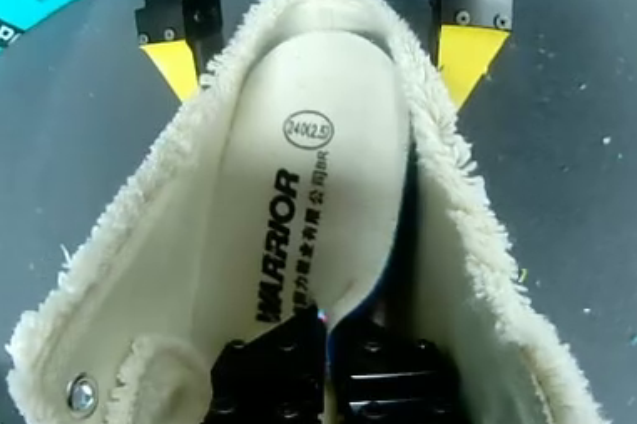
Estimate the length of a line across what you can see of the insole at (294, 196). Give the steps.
True span ≈ 5.2 cm
Edges: (216, 181), (396, 217)
Span in pixels = √((396 - 216)² + (217 - 181)²) = 184 px
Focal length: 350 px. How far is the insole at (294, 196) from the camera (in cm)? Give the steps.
Depth = focal length × true span / span in pixels = 350 × 5.2 / 184 = 9.9 cm
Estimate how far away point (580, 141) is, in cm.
12.0
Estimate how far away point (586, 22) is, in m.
0.127
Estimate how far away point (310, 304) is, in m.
0.096
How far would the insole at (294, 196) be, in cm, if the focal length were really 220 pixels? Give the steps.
Depth = focal length × true span / span in pixels = 220 × 5.2 / 184 = 6.2 cm
